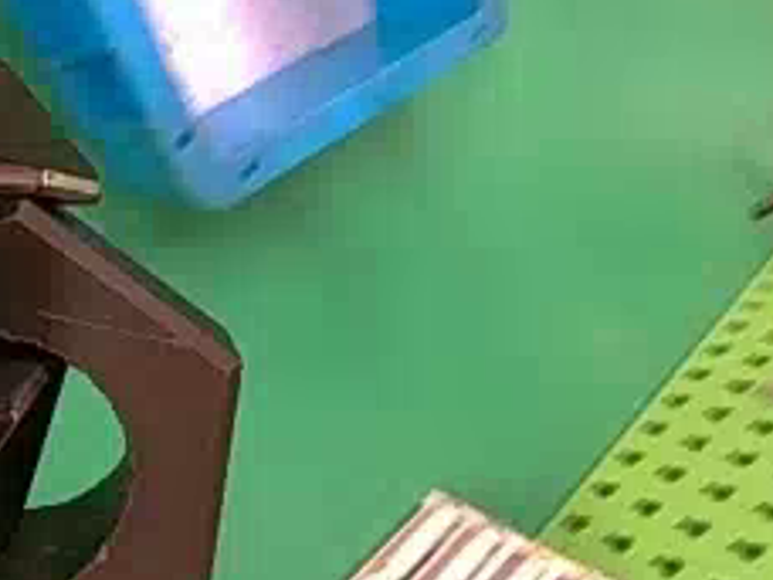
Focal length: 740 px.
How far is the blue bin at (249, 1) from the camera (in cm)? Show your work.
Real size ~ 25.1 cm
Opposite edges: (28, 37), (493, 37)
Apparent size = 493 - 28 = 465 px
Depth = focal length * real size / apparent size = 740 * 25.1 / 465 = 39.9 cm
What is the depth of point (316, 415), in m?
0.529
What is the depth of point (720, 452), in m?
0.748
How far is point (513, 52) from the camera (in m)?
0.600
